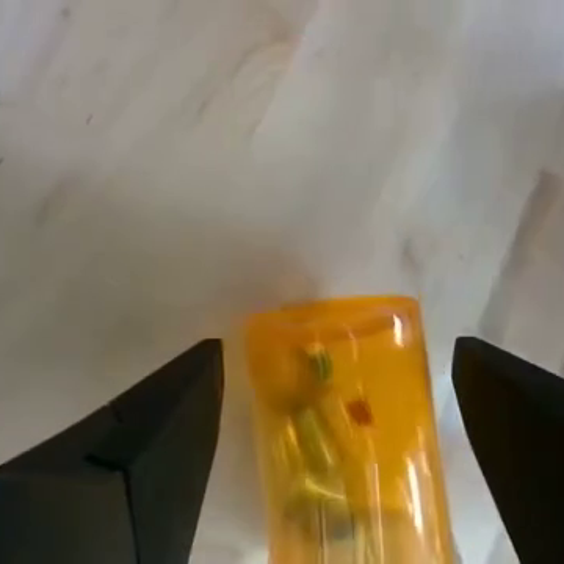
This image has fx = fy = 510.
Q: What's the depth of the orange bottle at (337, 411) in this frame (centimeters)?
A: 10.3 cm
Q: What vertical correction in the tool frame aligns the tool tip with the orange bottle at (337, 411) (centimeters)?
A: down: 0.6 cm
